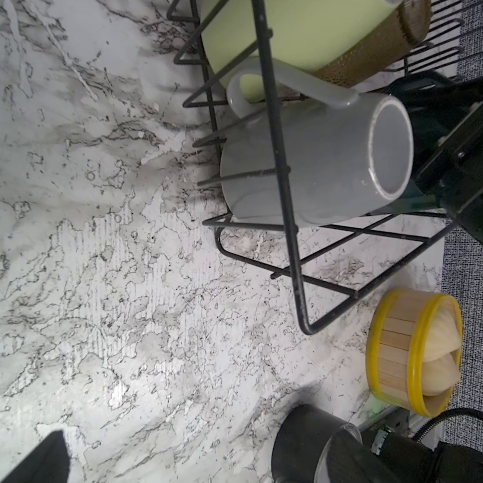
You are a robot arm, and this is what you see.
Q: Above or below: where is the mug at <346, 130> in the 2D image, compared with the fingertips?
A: above
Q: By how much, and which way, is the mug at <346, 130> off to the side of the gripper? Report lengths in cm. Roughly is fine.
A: 8 right
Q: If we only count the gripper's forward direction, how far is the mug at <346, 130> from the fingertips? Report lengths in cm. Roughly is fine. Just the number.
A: 12
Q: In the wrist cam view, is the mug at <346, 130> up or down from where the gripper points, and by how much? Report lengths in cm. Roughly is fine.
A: 7 up
